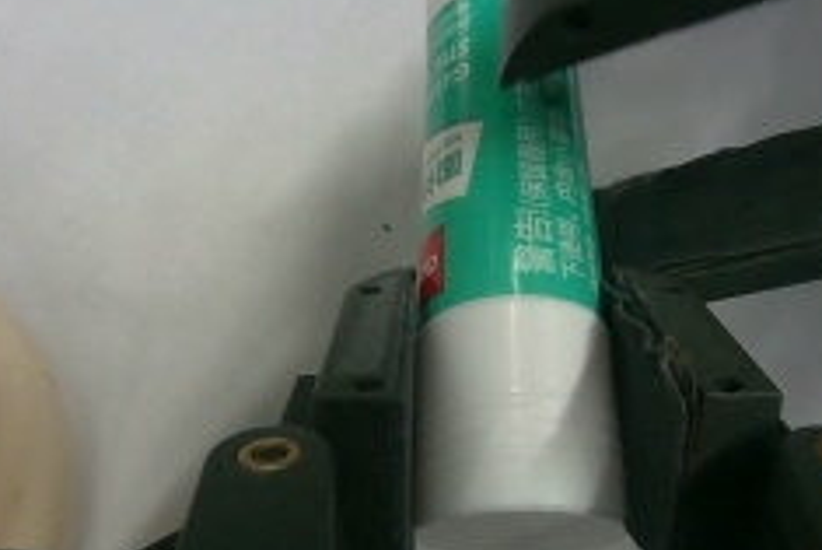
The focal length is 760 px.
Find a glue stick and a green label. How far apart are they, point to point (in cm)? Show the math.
Glue stick: at (515, 425), depth ≈ 7.6 cm
Green label: at (505, 176), depth ≈ 8.8 cm
Gap across the image ≈ 2.7 cm
Depth gap = 8.8 − 7.6 = 1.2 cm
Total distance = √(gap across the image² + depth gap²) = √(2.7² + 1.2²) = 3.0 cm
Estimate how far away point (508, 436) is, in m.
0.075
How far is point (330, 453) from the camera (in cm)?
6.8
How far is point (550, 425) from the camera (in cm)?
7.6
